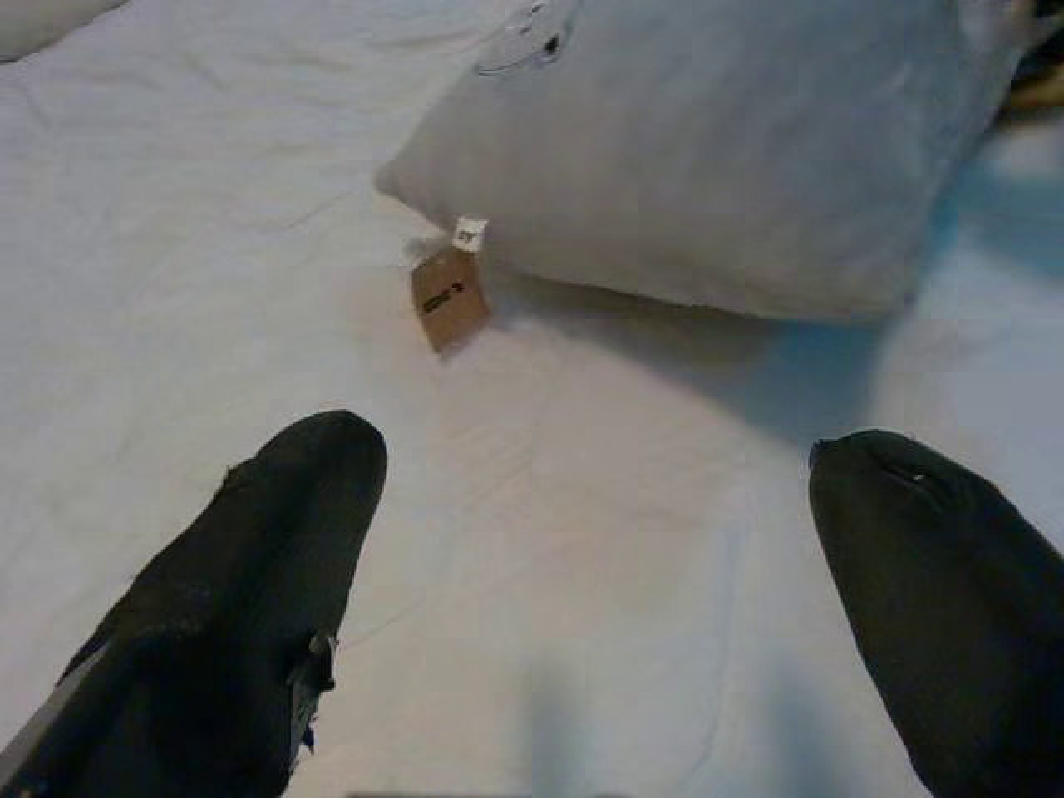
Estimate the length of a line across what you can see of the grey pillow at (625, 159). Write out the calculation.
True size ≈ 24.1 cm
Edges: (393, 159), (958, 159)
Size in pixels = 958 - 393 = 565 px
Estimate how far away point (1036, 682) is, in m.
0.06
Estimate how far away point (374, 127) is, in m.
0.50
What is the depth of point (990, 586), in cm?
6.6
